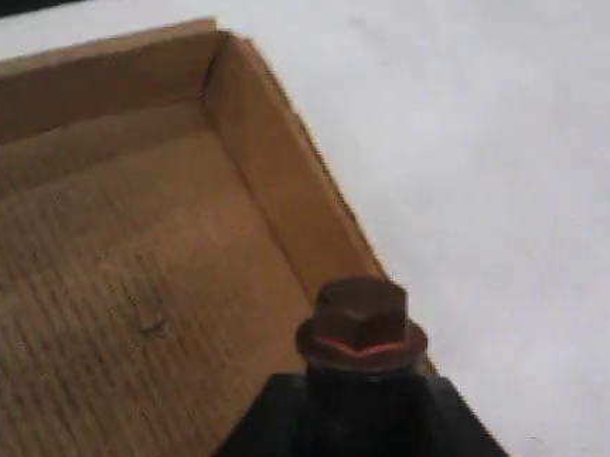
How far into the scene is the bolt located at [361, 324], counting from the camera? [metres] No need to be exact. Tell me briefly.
The camera is separated from the bolt located at [361, 324] by 0.11 m.

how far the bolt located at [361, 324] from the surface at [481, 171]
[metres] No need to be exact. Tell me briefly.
Between the bolt located at [361, 324] and the surface at [481, 171], the distance is 0.23 m.

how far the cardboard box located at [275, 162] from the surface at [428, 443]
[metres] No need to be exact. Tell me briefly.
Between the cardboard box located at [275, 162] and the surface at [428, 443], the distance is 0.17 m.

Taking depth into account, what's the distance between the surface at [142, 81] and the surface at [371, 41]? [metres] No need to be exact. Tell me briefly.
The 3D distance between the surface at [142, 81] and the surface at [371, 41] comes to 0.12 m.

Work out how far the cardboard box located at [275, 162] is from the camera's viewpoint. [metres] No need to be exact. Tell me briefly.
The range from the camera to the cardboard box located at [275, 162] is 0.25 m.

